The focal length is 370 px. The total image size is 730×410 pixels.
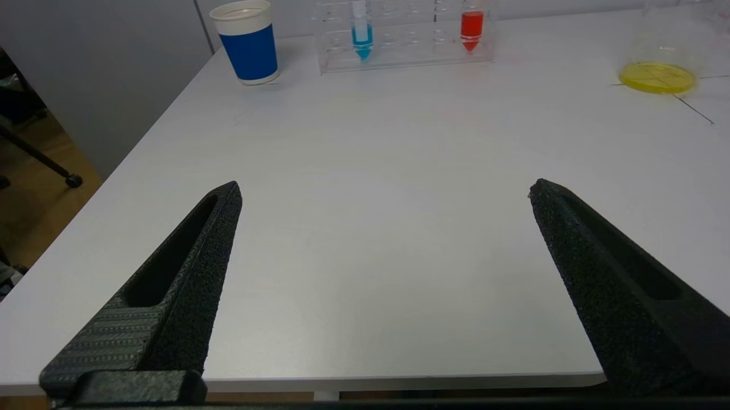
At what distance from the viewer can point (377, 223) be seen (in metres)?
0.292

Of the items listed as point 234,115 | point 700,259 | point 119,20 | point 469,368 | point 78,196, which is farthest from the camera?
point 78,196

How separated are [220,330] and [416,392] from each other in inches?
5.03

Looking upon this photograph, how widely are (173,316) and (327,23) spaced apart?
20.61 inches

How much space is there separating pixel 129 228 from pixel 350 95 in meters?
0.282

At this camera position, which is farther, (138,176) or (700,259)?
(138,176)

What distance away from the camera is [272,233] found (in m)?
0.295

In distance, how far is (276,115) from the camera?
1.442 ft

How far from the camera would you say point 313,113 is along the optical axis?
0.433 metres

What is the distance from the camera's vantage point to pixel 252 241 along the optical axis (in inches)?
11.45

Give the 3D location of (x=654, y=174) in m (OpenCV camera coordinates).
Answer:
(0.243, -0.023, 0.302)

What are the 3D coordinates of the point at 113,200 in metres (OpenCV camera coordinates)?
(-0.235, -0.002, 0.346)

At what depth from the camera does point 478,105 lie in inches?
16.27

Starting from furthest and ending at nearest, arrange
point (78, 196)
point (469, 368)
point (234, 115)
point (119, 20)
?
point (78, 196)
point (119, 20)
point (234, 115)
point (469, 368)

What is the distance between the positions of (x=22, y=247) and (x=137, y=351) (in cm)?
203.8

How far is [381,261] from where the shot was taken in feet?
0.866

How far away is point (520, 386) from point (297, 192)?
0.731ft

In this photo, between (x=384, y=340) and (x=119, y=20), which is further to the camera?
(x=119, y=20)

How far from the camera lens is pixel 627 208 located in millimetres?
277

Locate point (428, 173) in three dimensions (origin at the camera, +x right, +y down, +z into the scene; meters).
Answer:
(0.060, -0.026, 0.331)

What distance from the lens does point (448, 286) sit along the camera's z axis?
24.3cm

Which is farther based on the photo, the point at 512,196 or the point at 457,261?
the point at 512,196

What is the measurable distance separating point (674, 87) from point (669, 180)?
0.530 feet
